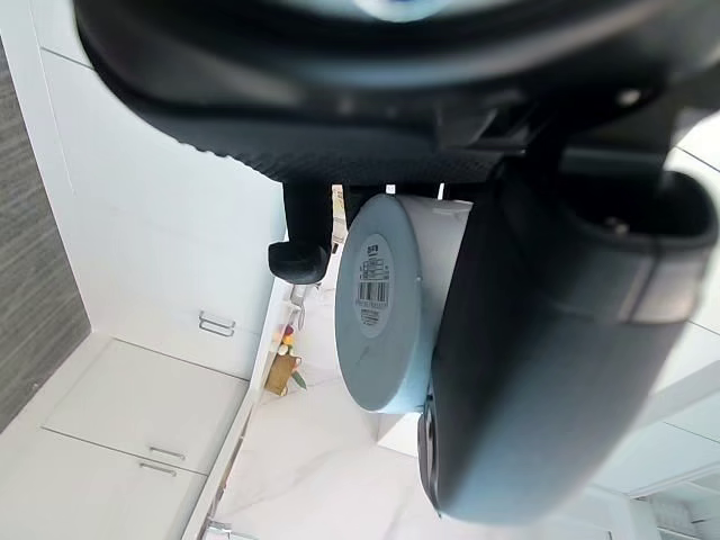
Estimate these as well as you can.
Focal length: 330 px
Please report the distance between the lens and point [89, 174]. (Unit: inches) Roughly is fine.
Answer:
41
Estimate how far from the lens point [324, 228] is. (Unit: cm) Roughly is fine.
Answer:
13
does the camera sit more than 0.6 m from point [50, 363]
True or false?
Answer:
True.
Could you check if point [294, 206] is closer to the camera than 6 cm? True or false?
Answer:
False.
